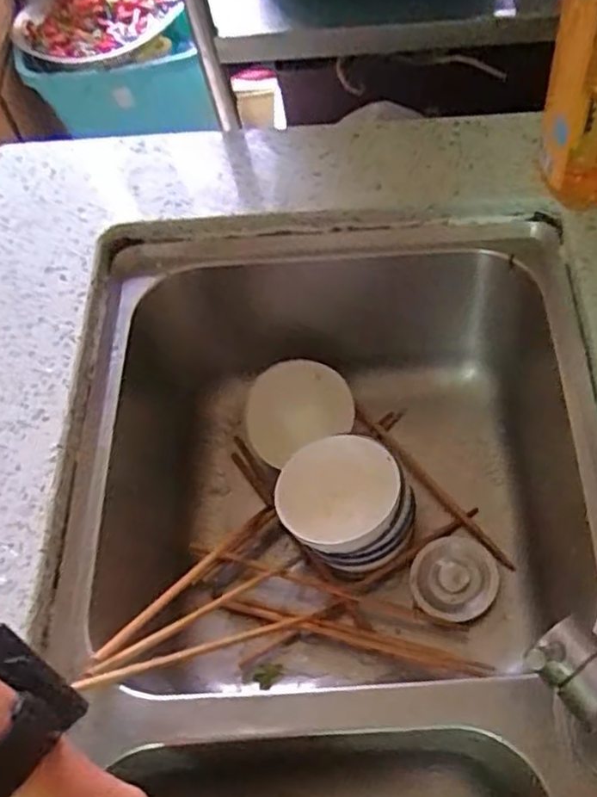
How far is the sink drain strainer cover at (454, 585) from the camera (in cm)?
65.1
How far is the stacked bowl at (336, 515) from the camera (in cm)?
63.2
